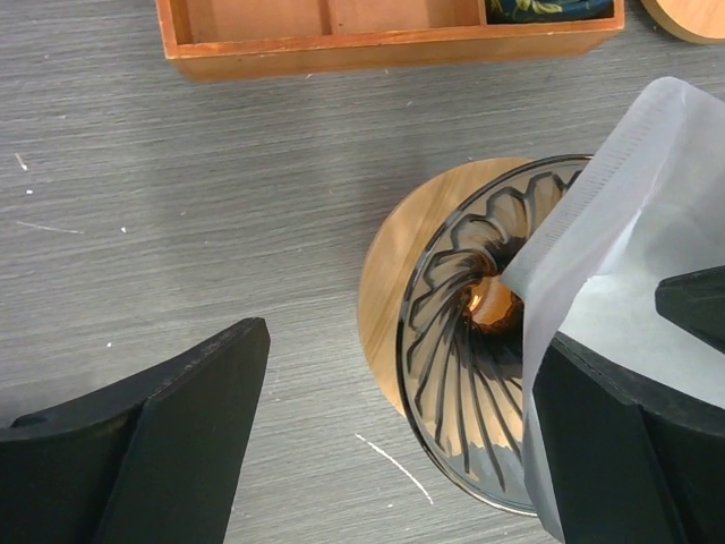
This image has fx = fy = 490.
Give the 3D distance separating pixel 641,255 and the filter at 704,193.
about 1.0 inches
How far is the filter at 704,193 from where the picture was taken?
about 4.6 inches
Pixel 173,247 — depth?
about 12.4 inches
Camera-to-pixel 641,255 range?
about 5.3 inches
distance camera pixel 619,141
about 4.5 inches
I'd like the distance from the camera to pixel 495,196.
about 5.4 inches
